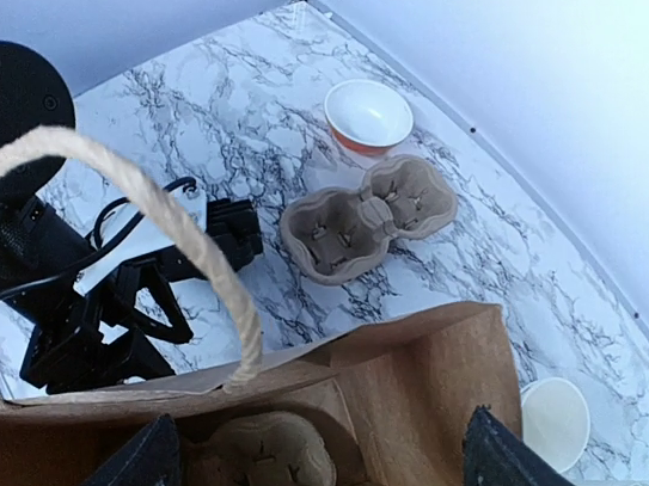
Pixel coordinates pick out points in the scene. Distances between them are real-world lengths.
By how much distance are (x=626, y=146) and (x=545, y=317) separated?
0.25 metres

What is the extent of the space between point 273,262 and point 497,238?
0.30 metres

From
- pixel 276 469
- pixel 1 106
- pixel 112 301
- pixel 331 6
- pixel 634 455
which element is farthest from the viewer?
pixel 331 6

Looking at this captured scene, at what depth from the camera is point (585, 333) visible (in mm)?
486

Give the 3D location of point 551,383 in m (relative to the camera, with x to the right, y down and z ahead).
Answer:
(0.203, 0.127, 0.317)

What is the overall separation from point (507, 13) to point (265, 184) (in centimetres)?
40.4

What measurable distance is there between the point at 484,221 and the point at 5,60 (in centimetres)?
54.4

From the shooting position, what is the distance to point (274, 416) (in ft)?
1.18

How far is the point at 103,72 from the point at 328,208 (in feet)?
1.48

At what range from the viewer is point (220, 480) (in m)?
0.32

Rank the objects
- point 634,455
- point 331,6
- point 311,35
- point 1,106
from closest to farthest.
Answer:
point 1,106 < point 634,455 < point 311,35 < point 331,6

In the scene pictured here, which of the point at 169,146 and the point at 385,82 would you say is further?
the point at 385,82

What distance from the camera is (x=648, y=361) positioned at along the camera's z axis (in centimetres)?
48.3

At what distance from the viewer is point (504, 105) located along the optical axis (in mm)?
559

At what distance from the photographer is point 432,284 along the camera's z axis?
480 millimetres

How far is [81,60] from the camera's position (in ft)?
1.71

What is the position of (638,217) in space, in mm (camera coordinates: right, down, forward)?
(443, -32, 464)

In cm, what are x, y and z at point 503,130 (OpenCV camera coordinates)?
(28.0, -17.3, 58.5)

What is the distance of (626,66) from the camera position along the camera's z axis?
0.37 metres

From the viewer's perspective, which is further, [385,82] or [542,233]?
[385,82]

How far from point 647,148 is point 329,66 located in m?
0.49

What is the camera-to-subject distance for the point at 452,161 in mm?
570

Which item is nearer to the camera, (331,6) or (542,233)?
(542,233)
